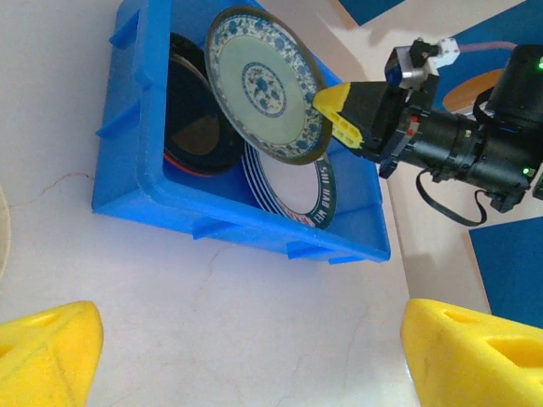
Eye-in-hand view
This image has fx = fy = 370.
Which half of the photo should I crop off to keep the part of the plastic bin seen at [129, 133], left or right? Right.
Between saying the plastic bin seen at [129, 133] is on the photo's right and saying it is on the photo's left, which is the mistake, the second or the first? The first.
